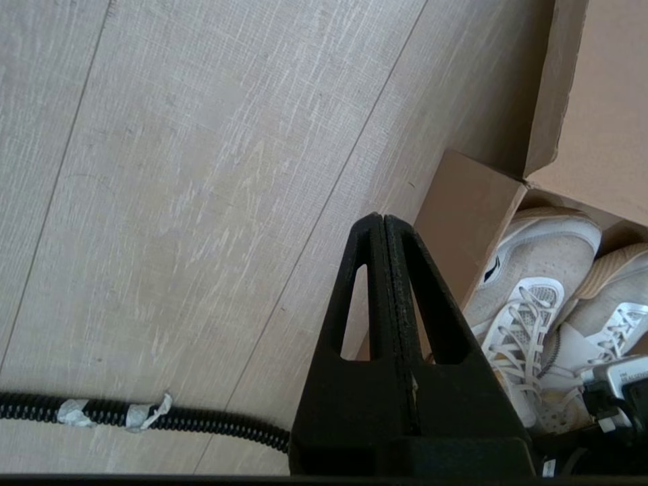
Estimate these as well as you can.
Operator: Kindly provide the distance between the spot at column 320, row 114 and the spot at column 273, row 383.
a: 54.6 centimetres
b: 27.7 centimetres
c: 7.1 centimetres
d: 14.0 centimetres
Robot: b
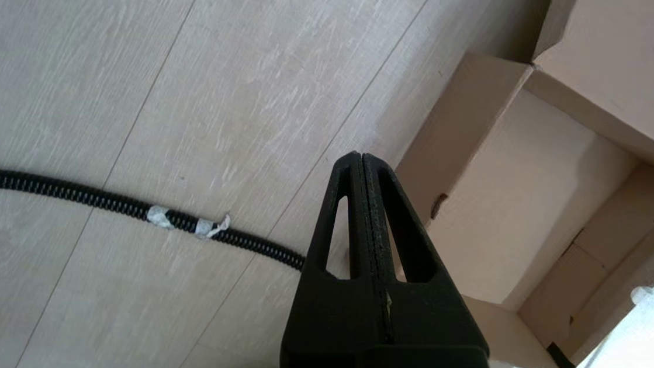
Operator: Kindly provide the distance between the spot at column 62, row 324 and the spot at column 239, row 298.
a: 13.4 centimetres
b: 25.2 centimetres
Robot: b
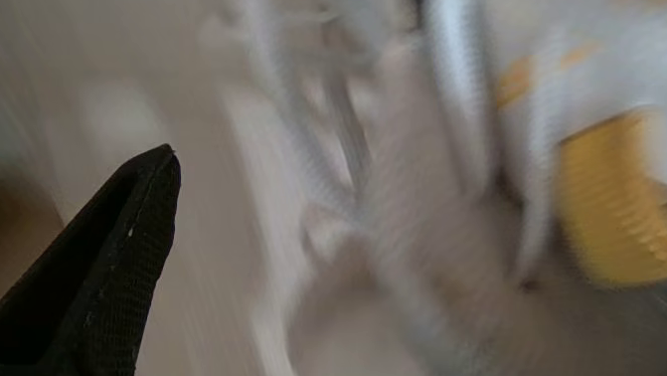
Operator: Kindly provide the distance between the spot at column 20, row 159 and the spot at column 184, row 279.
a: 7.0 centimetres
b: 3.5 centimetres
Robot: a
